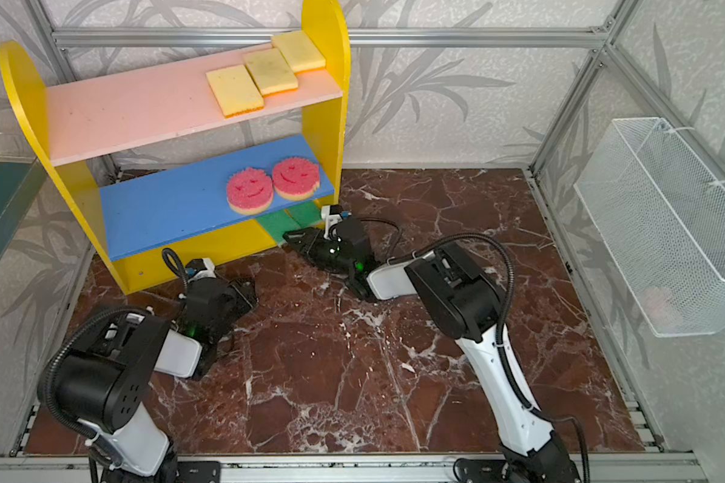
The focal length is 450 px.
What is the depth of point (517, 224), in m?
1.12
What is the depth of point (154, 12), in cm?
94.1
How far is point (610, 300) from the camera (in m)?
0.99
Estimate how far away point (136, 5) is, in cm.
93.2
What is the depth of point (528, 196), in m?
1.19
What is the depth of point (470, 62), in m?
1.05
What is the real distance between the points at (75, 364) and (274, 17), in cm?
76.6
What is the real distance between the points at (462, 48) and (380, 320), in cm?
64.0
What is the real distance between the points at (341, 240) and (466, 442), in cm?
42.6
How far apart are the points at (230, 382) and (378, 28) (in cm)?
79.9
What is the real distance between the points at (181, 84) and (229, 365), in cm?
54.5
